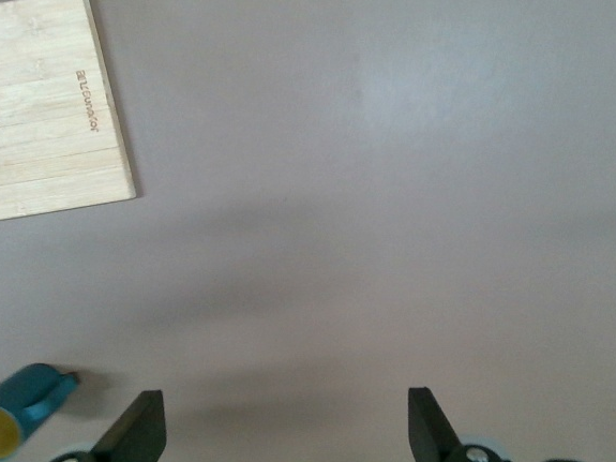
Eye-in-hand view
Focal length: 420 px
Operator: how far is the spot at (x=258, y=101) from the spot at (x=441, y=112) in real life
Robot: 21.7 cm.
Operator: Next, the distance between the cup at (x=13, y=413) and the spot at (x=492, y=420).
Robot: 61.2 cm.
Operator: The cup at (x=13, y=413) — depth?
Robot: 48.8 cm.
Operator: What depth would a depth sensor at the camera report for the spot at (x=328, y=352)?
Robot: 55.5 cm.
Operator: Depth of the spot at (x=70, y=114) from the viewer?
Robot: 49.7 cm.
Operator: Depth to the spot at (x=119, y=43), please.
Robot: 49.5 cm.
